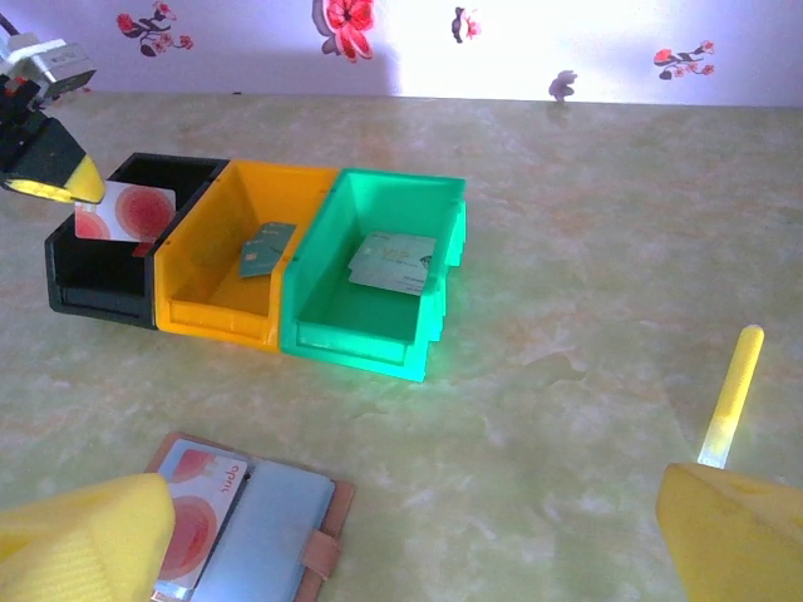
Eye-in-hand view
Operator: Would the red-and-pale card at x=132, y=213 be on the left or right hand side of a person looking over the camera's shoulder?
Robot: Left.
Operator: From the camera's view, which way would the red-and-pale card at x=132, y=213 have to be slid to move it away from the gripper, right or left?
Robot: Left.
